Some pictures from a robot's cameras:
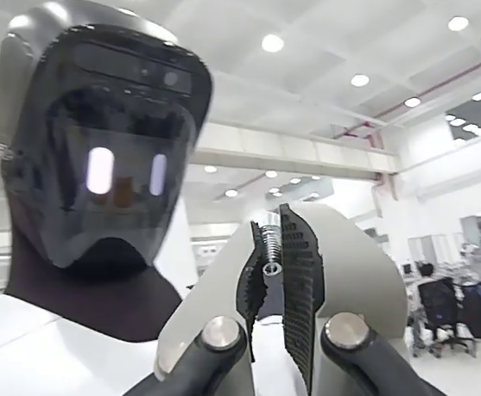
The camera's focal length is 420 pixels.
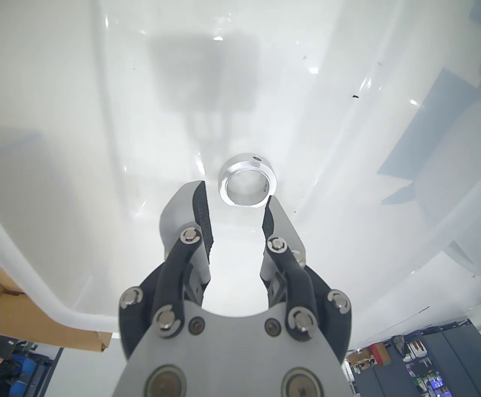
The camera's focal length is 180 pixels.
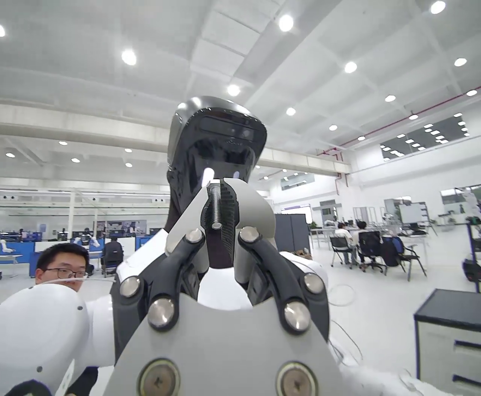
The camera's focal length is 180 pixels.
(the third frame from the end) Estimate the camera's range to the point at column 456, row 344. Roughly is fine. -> Its depth is about 4335 millimetres.
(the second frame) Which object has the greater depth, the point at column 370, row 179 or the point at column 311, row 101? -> the point at column 370, row 179
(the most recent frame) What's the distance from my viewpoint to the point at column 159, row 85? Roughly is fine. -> Estimated at 3858 millimetres.
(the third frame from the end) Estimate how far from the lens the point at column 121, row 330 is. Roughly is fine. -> I'd say 347 millimetres.
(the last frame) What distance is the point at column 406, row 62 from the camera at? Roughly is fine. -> That's 3463 millimetres.
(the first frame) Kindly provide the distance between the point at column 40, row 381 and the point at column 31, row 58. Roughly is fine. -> 230 millimetres or so.
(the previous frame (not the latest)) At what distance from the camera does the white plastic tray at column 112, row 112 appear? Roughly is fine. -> Estimated at 124 millimetres.
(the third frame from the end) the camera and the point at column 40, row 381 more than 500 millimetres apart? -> no
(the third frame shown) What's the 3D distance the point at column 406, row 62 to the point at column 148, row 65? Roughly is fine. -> ~5458 millimetres
